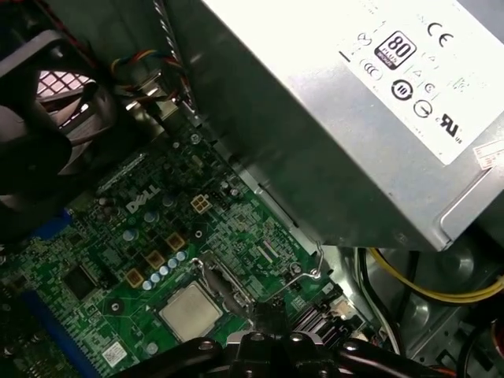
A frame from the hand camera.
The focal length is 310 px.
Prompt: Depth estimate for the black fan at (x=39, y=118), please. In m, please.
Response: 0.124 m

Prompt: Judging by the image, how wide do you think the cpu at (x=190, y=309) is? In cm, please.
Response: 3.3 cm

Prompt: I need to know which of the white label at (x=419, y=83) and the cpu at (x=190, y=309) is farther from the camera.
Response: the cpu

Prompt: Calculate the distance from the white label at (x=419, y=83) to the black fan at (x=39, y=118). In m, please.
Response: 0.139 m

